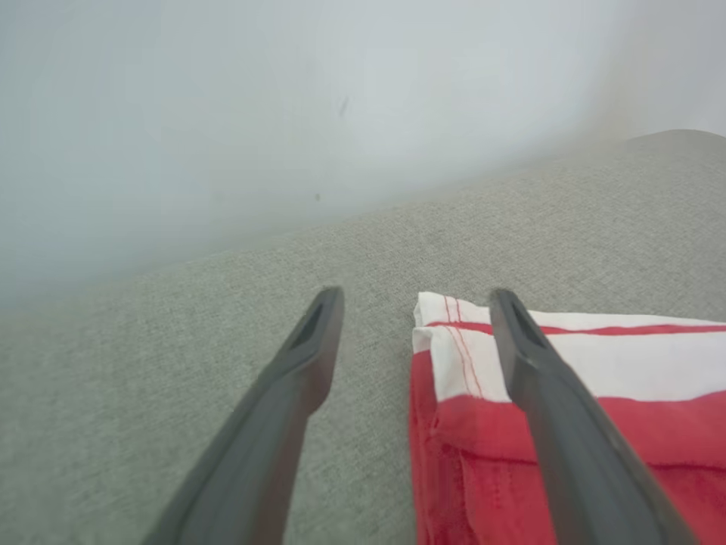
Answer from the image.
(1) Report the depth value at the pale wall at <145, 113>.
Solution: Approximately 27.2 cm
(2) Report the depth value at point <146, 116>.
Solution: Approximately 27.4 cm
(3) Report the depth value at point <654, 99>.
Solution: Approximately 58.1 cm
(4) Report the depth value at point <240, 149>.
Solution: Approximately 32.0 cm
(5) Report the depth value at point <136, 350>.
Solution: Approximately 14.9 cm
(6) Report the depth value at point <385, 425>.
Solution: Approximately 13.2 cm
